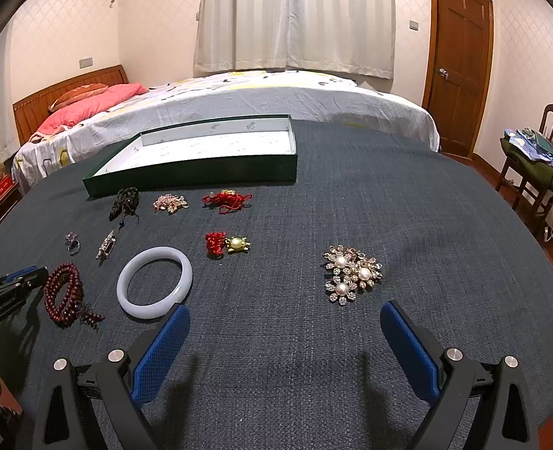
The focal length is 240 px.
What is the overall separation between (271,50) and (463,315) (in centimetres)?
200.8

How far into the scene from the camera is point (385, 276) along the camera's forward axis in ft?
0.553

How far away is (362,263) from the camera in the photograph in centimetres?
17.2

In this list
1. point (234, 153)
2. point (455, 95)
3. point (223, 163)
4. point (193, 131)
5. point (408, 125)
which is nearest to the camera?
point (223, 163)

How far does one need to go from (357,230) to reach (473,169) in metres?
0.377

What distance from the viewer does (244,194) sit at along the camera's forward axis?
0.265m

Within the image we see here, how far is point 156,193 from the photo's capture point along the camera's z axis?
277 mm

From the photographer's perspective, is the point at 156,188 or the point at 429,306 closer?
the point at 429,306

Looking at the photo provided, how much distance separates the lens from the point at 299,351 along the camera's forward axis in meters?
0.128

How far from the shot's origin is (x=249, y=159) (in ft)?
0.861

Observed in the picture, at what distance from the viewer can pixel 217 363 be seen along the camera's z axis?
122mm

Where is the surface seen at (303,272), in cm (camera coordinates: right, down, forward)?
(2.1, 3.6, 17.7)

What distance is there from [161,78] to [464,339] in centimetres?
250.1

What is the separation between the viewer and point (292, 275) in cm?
17.5

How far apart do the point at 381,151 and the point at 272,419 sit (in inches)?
15.91

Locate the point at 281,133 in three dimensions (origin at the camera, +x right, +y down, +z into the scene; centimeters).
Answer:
(0.8, -17.5, 42.8)

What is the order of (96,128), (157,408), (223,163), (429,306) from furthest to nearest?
(96,128), (223,163), (429,306), (157,408)

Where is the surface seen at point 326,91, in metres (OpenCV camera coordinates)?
(0.129, -0.359, 0.546)

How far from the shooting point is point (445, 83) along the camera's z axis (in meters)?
1.454

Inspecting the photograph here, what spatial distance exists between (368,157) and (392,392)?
13.04 inches

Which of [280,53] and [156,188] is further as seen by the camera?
[280,53]

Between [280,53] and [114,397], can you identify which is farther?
[280,53]

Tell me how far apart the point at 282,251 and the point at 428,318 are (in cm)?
12.9
